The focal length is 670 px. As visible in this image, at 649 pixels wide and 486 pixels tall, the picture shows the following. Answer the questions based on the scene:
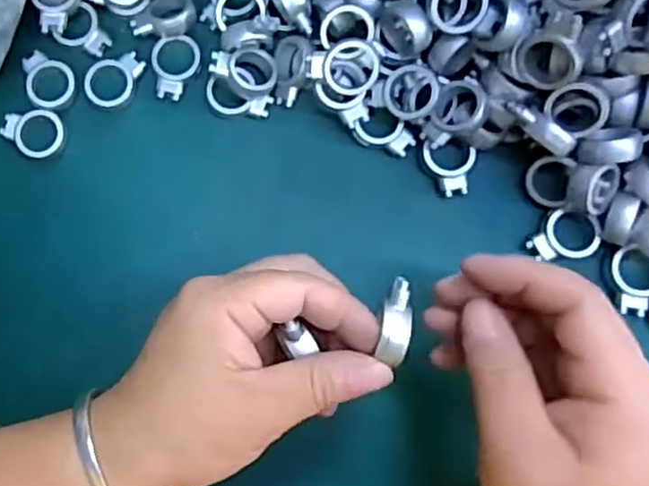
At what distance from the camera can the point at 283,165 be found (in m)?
0.348

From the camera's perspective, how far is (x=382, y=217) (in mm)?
354

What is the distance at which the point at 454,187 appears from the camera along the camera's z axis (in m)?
0.350

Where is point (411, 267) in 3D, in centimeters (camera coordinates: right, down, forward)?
(4.0, 1.1, 35.6)

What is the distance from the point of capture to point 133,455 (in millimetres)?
234

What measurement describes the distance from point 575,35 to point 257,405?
0.678 feet

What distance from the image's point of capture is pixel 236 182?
0.345m

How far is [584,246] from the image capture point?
1.160 feet

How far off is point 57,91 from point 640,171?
0.283 m

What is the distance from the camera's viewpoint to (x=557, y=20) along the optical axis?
310 millimetres

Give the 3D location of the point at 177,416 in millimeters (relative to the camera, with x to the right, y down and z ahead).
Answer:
(-53, 61, 233)

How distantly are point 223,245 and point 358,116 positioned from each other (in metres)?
0.094

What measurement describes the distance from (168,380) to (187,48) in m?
0.181

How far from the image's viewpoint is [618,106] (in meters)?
0.343

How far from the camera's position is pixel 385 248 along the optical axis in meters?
0.355

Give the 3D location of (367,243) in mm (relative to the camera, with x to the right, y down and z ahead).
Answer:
(18, 0, 355)
